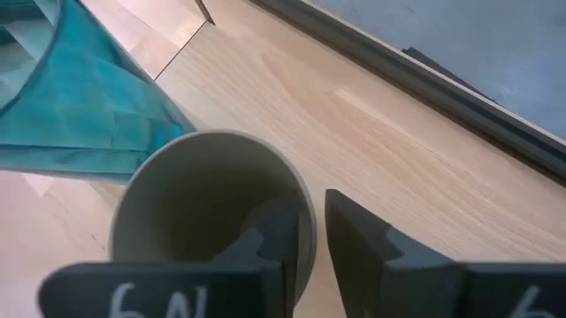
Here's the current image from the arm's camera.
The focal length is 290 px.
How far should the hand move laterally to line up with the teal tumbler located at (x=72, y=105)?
10.1 cm to the left

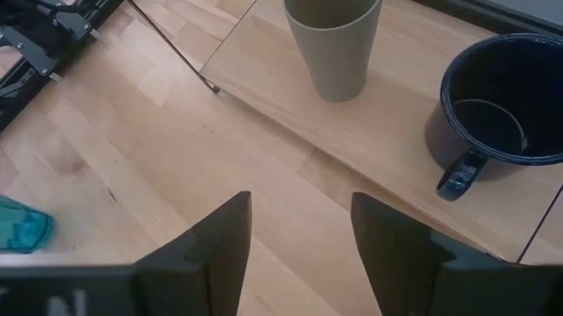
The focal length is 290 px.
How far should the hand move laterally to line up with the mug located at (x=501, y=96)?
20.1 cm to the right

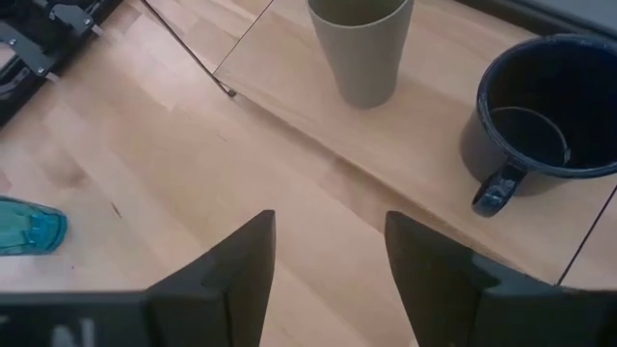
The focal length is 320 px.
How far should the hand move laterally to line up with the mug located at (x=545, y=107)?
19.9 cm to the right

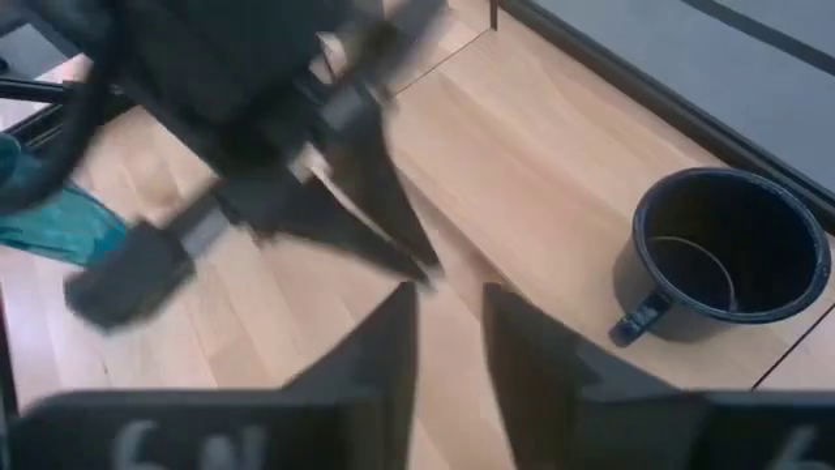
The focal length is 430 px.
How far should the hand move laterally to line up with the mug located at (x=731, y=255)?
22.7 cm to the right

